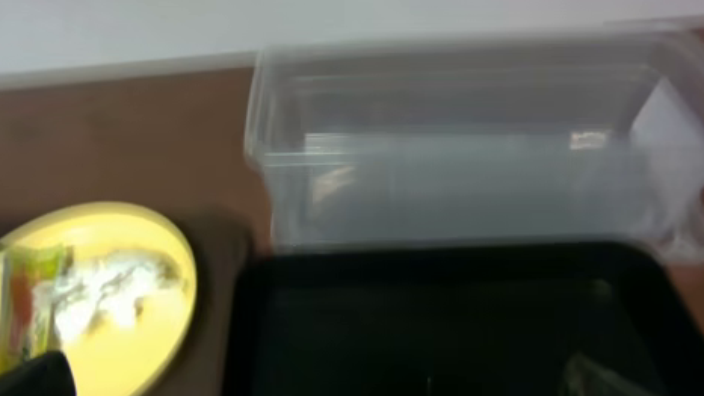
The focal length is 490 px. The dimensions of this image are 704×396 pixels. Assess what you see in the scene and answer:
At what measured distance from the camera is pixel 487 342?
320 millimetres

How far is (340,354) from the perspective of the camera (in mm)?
315

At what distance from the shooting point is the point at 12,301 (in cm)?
32.9

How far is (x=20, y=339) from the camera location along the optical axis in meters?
0.31

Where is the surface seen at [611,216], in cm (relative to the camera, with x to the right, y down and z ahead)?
(18.6, 1.4, 37.1)

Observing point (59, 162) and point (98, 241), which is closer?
point (98, 241)

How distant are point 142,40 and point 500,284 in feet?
1.52

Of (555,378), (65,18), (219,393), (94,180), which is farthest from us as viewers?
(65,18)

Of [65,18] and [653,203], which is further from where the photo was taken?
[65,18]

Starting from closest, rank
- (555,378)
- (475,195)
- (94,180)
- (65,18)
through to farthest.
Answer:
(555,378)
(475,195)
(94,180)
(65,18)

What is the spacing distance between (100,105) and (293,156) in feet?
1.12

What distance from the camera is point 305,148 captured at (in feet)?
1.41

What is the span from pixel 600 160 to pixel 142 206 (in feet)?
1.16

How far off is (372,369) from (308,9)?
40.1cm

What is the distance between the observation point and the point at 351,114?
1.365 ft

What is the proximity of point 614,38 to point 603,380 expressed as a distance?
37.2 cm

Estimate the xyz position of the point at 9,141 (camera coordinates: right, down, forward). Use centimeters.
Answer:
(-36.3, -6.1, 48.8)

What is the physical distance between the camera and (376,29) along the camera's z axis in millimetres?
572

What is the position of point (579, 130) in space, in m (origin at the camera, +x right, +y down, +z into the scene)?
(0.194, -0.057, 0.442)

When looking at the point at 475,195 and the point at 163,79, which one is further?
the point at 163,79

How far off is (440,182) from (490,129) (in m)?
0.14

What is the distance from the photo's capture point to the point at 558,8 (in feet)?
1.90

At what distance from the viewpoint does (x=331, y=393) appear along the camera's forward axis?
0.30m
